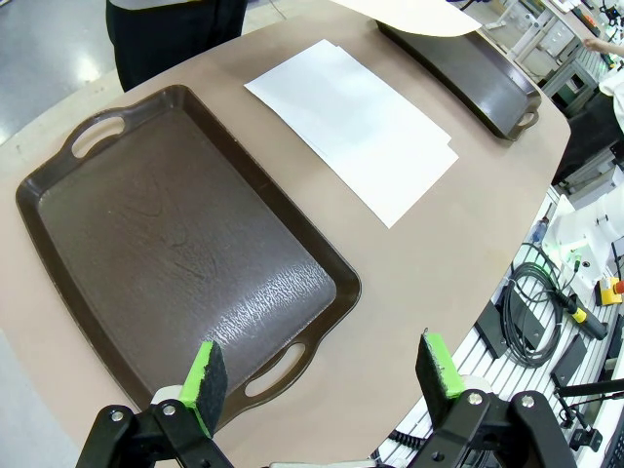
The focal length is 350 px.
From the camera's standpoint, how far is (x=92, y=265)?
14.20 inches

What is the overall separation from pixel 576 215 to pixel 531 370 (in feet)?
1.275

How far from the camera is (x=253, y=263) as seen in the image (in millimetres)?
411

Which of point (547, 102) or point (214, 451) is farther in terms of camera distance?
point (547, 102)

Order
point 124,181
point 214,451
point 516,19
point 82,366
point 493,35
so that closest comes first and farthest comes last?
point 214,451 → point 82,366 → point 124,181 → point 493,35 → point 516,19

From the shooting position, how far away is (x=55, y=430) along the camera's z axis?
0.288 meters

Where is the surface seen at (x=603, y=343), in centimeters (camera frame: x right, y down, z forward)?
(80.4, 28.9, 70.3)

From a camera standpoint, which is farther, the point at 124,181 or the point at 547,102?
the point at 547,102

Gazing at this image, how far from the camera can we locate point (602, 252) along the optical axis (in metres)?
0.658

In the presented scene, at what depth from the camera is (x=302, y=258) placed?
428 millimetres

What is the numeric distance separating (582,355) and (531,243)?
322 millimetres

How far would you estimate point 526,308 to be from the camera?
653mm

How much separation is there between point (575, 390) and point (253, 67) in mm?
824

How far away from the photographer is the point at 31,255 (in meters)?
0.344

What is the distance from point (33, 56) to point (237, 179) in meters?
2.024

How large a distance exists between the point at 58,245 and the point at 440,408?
17.27 inches

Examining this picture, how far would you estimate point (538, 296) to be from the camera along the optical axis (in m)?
0.688

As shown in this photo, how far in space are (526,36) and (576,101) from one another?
78.7cm

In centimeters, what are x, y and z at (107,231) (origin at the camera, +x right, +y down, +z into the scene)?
(-24.7, -0.9, 37.8)

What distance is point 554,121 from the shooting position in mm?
712

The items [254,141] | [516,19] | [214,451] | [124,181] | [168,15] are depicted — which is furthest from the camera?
[516,19]

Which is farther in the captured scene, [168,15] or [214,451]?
[168,15]

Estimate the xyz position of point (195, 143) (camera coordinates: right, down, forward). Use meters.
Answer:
(-0.156, -0.127, 0.444)
